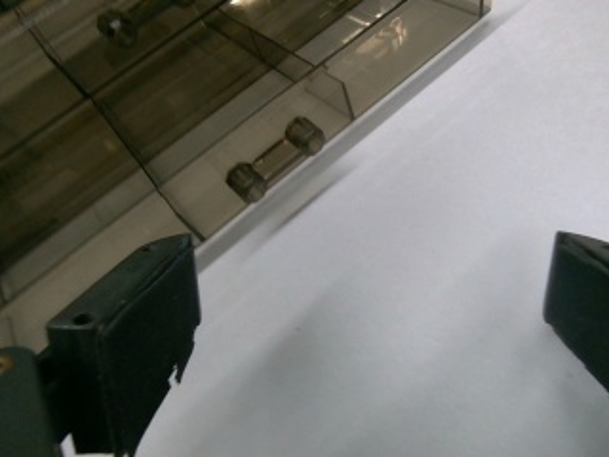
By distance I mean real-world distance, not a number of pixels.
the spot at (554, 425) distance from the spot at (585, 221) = 5.8 cm
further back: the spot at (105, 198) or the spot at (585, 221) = the spot at (105, 198)
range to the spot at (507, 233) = 12.1 cm
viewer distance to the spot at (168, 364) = 8.1 cm
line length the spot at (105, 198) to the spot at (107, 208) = 0.6 cm
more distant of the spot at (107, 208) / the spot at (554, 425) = the spot at (107, 208)
